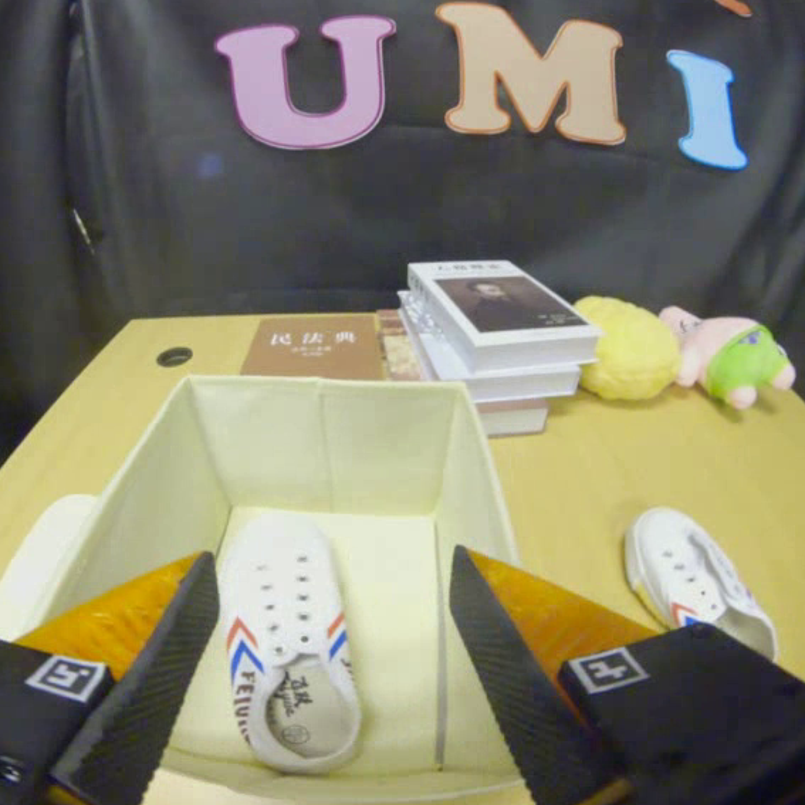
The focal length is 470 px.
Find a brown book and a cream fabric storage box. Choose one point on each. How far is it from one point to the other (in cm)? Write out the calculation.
Brown book: pixel (307, 347), depth ≈ 61.0 cm
Cream fabric storage box: pixel (358, 453), depth ≈ 33.1 cm
Gap in the image plane ≈ 12.6 cm
Depth gap = 61.0 − 33.1 = 27.9 cm
Distance = √(gap in the image plane² + depth gap²) = √(12.6² + 27.9²) = 30.6 cm
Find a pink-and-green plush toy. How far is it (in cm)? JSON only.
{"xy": [736, 361], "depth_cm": 44.7}
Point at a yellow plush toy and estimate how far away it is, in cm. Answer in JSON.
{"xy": [629, 375], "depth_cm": 47.9}
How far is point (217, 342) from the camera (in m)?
0.736
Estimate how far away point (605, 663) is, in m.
0.065
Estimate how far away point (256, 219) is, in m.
0.828
